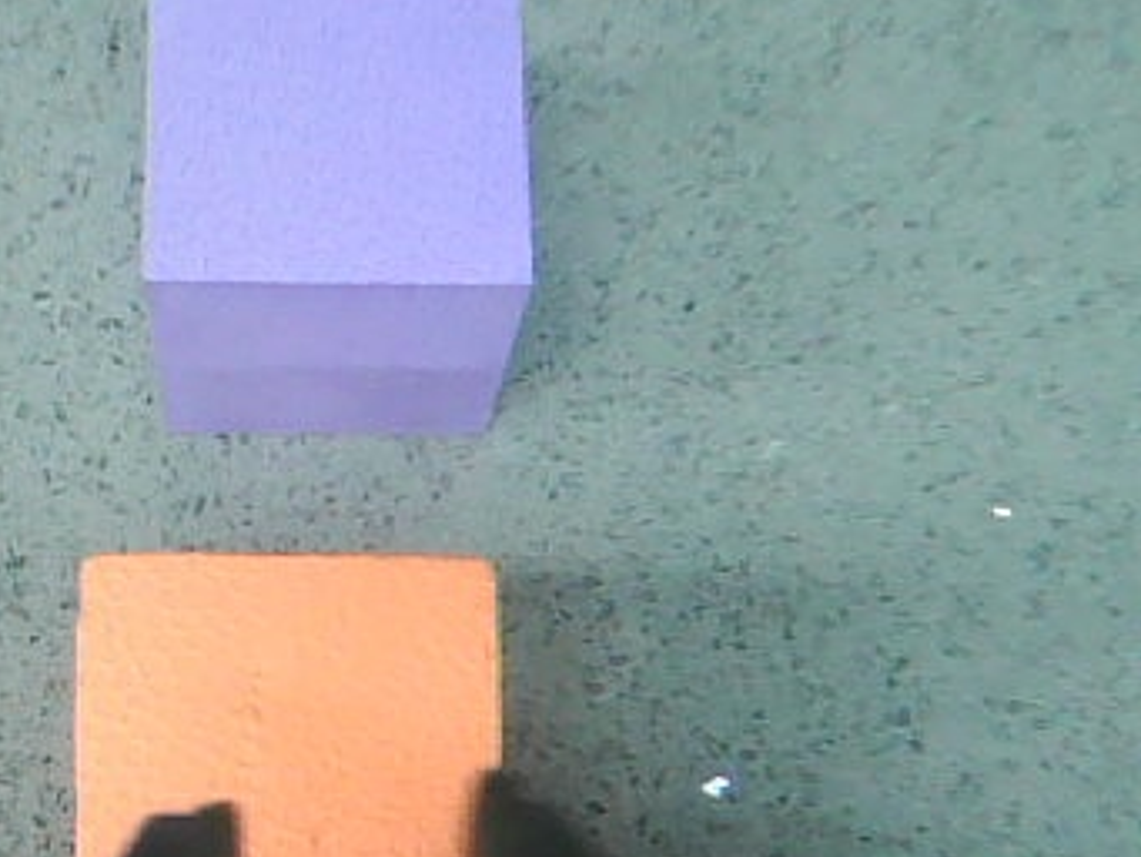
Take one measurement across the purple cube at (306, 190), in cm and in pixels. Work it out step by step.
Actual span ≈ 5.9 cm
Opposite edges: (148, 190), (527, 190)
Span in the image = 527 − 148 = 379 px
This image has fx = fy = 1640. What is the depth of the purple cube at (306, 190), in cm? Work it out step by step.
Distance = focal length × actual span / span in the image = 1640 × 5.9 / 379 = 25.5 cm
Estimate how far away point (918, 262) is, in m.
0.325
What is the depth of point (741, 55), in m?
0.339
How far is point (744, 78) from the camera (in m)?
0.337
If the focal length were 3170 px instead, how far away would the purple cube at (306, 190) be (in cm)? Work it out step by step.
Distance = focal length × actual span / span in the image = 3170 × 5.9 / 379 = 49.3 cm
